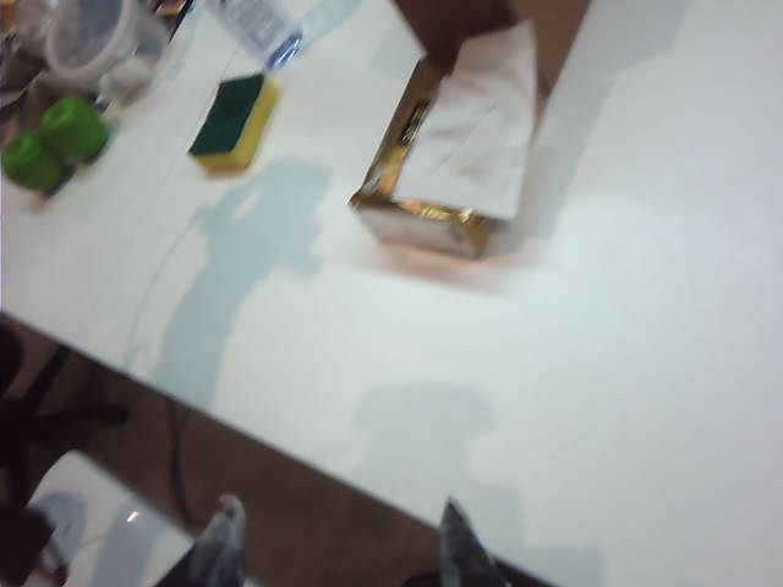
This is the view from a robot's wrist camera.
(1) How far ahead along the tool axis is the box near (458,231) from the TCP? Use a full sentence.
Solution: Along the gripper's pointing direction, the box near (458,231) lies ahead of the fingertips by 28.3 centimetres.
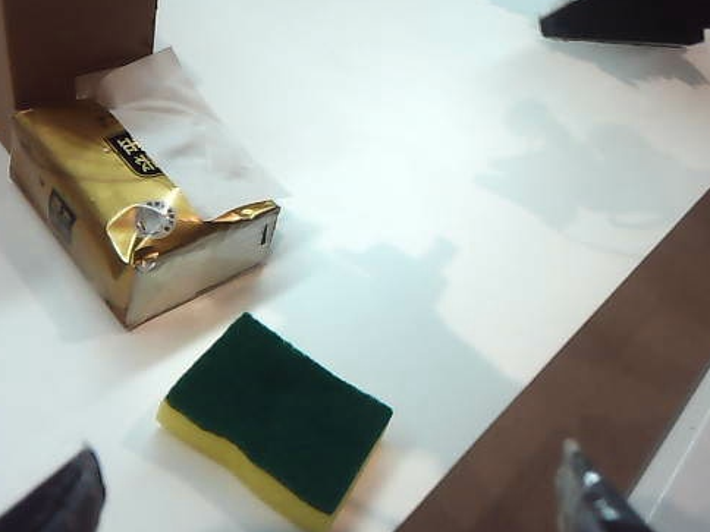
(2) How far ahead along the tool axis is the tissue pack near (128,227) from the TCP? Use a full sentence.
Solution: Along the gripper's pointing direction, the tissue pack near (128,227) lies ahead of the fingertips by 24.4 centimetres.
